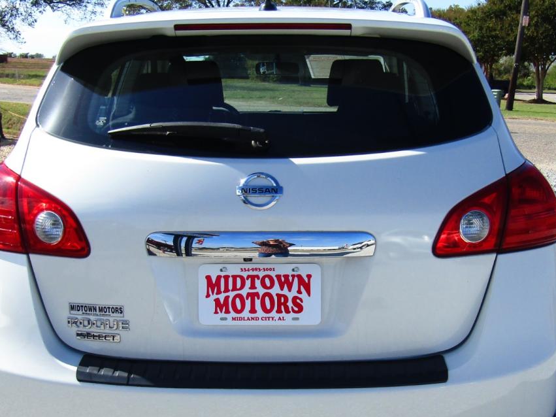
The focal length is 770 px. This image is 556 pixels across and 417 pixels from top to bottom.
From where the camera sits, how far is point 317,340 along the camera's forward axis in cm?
213

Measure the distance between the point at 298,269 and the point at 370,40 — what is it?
2.53 ft

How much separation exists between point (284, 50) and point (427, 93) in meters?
0.46

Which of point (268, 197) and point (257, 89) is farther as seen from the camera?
point (257, 89)

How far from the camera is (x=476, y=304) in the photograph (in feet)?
7.12

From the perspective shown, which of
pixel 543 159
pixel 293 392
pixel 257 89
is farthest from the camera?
pixel 543 159

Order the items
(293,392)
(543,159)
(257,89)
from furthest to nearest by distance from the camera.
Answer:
(543,159)
(257,89)
(293,392)

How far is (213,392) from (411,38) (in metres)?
1.22

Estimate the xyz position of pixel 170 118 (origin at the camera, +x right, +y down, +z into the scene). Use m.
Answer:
(-0.32, -0.26, 2.29)

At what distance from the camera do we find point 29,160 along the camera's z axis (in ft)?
7.56

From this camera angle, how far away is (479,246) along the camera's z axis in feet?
7.11

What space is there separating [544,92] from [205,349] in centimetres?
6286

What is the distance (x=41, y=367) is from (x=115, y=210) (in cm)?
49

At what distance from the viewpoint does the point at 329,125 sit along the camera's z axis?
226 cm

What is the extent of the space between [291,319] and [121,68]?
988 mm

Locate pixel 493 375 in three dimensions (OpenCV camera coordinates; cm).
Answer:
(61, 47, 212)

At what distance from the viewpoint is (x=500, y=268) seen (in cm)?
219

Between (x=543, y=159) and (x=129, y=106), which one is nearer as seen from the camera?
(x=129, y=106)

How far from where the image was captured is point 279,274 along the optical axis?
212 cm

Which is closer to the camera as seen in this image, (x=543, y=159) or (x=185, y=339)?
(x=185, y=339)

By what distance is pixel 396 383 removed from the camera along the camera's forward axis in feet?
6.81

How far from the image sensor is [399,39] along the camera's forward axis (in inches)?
94.7

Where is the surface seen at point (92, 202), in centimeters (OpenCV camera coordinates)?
(-52, -1, 216)
